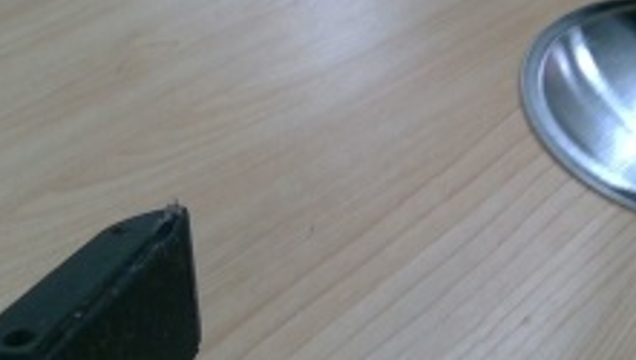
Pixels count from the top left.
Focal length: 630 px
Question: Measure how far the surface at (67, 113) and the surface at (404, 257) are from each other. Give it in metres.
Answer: about 0.170 m

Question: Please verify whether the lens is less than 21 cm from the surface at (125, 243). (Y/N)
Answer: Y

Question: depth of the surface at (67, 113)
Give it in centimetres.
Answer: about 29.9 cm

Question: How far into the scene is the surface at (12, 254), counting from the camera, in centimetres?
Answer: about 25.1 cm

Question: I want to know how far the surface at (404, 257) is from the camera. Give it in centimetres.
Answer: about 22.8 cm

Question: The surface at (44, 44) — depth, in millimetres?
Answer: about 334 mm

